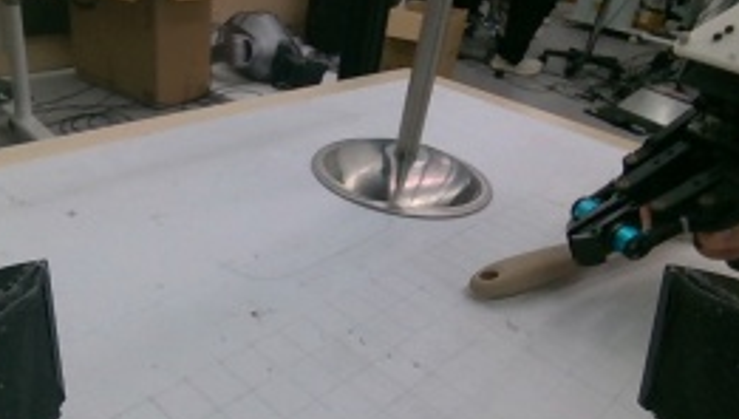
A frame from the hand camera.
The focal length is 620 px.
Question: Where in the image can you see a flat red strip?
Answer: This image doesn't seem to have a flat red strip in it.

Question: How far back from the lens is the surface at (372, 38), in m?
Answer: That's 1.731m.

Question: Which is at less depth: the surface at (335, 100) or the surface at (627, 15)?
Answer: The nearer one is the surface at (335, 100).

